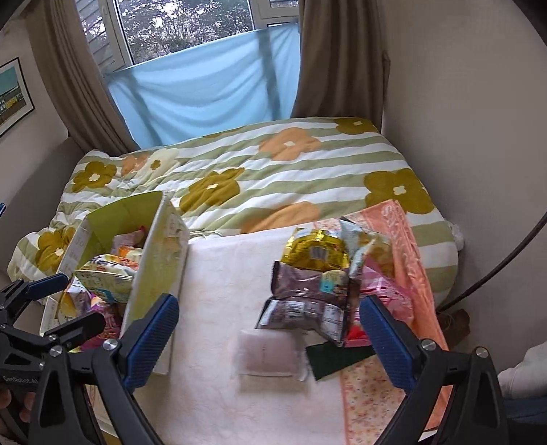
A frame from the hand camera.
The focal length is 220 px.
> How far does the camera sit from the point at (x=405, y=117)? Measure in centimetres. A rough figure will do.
95 centimetres or so.
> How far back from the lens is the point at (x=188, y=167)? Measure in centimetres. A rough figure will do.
Its depth is about 100 centimetres.
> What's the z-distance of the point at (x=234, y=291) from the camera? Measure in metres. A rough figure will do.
It's 0.36 metres away.
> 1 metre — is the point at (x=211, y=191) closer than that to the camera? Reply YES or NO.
YES
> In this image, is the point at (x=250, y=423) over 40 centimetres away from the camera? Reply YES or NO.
NO
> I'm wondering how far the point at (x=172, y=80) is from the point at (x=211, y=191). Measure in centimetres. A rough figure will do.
I get 95 centimetres.
